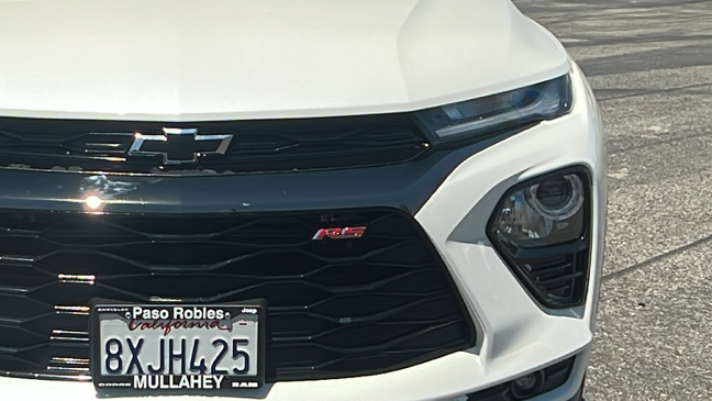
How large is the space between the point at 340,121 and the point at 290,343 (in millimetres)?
467

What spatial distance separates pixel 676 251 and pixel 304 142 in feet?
12.0

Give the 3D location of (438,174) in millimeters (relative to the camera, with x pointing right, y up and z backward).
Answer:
(168, 55, -2961)

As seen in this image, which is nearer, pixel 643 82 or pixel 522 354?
pixel 522 354

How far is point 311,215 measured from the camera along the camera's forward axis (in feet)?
9.37

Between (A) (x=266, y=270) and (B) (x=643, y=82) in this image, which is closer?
(A) (x=266, y=270)

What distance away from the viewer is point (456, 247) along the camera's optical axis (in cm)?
296

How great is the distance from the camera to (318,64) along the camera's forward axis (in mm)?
3074

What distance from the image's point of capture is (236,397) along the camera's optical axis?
2882 mm

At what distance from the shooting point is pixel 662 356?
481cm

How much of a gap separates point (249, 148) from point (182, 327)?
0.39m

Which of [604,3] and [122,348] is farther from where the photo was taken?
[604,3]

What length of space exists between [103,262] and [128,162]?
8.2 inches

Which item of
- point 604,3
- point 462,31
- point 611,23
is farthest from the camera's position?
point 604,3

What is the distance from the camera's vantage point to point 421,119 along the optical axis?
9.80ft

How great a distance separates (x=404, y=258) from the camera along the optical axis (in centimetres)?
294

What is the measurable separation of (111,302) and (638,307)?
9.78ft

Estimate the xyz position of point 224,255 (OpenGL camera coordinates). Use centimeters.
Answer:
(-27, -11, -285)

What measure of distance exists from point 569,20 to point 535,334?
14911 millimetres

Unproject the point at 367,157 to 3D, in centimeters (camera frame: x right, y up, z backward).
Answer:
(2, 9, -293)

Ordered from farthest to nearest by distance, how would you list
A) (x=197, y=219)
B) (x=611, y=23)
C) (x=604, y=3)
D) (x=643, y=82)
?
(x=604, y=3) → (x=611, y=23) → (x=643, y=82) → (x=197, y=219)

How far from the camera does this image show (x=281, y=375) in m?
2.92

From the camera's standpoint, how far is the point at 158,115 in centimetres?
283
